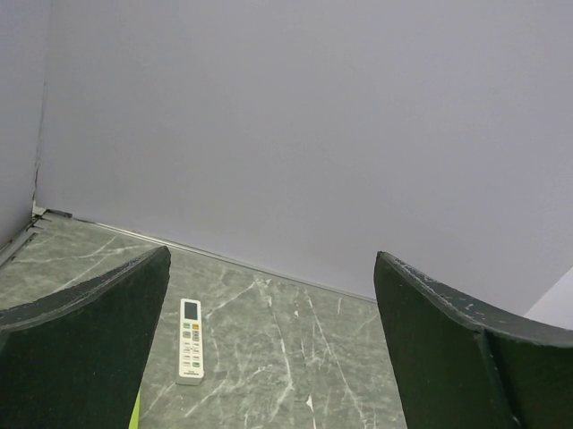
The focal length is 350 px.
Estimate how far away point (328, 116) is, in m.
0.642
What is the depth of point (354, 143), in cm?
67.1
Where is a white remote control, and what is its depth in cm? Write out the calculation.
Pixel: (190, 371)
Endpoints: (179, 341), (201, 342)
Apparent size = √((201 − 179)² + (342 − 341)²) = 22 px
True size ≈ 3.4 cm
Depth = focal length × true size / apparent size = 350 × 3.4 / 22 = 54.1 cm
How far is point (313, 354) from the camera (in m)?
0.643
